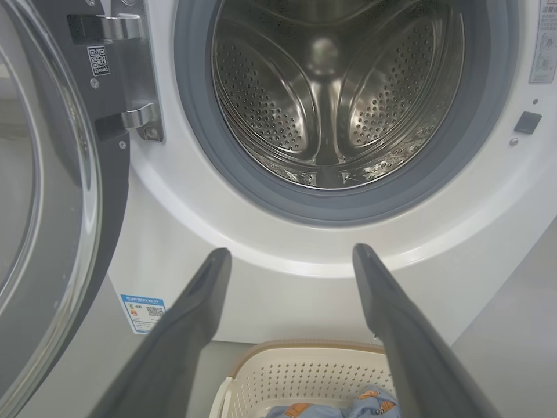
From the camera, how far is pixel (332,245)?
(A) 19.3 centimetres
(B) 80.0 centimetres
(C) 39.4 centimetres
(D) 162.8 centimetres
C
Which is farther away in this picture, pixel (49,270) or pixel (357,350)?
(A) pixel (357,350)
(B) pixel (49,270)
A
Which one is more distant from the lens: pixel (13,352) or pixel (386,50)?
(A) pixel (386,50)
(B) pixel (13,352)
A
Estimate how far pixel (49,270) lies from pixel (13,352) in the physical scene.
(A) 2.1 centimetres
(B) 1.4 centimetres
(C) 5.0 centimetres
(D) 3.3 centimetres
C
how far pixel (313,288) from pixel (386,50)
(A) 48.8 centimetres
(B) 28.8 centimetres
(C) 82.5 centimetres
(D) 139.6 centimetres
A
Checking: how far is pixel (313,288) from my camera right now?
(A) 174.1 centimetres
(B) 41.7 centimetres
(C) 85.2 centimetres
B
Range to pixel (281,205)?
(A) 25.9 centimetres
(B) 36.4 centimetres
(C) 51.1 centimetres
B
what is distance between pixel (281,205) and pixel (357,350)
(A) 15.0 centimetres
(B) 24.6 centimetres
B
